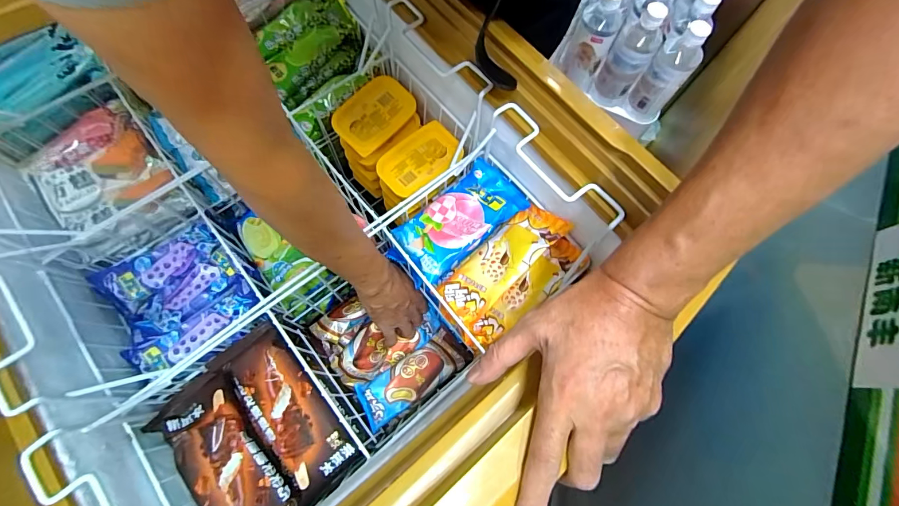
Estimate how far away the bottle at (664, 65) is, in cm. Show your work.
Edge pixels: (708, 22), (631, 116)
Actual size: about 19.5 cm
Size in pixels = sqrt((708 - 631)^2 + (116 - 22)^2) = 122 px
Focal length: about 390 px
Depth = focal length * actual size / size in pixels = 390 * 19.5 / 122 = 62.3 cm
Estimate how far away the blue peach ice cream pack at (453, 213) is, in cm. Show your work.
Edge pixels: (410, 260), (509, 178)
Actual size: about 17.5 cm
Size in pixels = sqrt((509 - 410)^2 + (260 - 178)^2) = 129 px
Depth = focal length * actual size / size in pixels = 390 * 17.5 / 129 = 52.9 cm
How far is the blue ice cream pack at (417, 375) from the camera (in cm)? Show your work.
Edge pixels: (362, 409), (457, 345)
Actual size: about 17.6 cm
Size in pixels = sqrt((457 - 362)^2 + (409 - 345)^2) = 115 px
Depth = focal length * actual size / size in pixels = 390 * 17.6 / 115 = 59.7 cm
